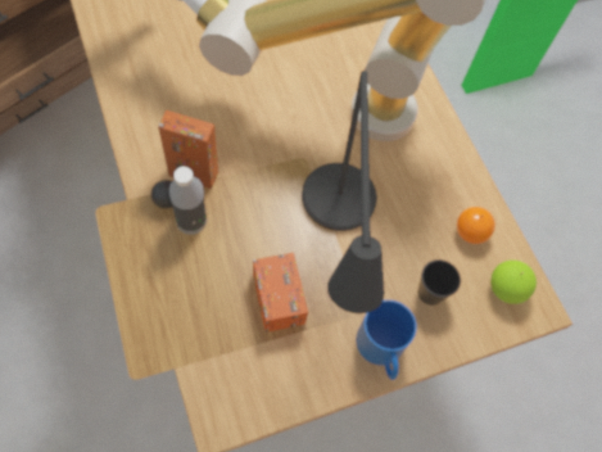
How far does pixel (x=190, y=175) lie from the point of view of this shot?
43.9 in
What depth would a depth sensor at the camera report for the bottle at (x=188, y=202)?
45.2 in
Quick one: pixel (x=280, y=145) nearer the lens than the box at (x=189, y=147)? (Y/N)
N
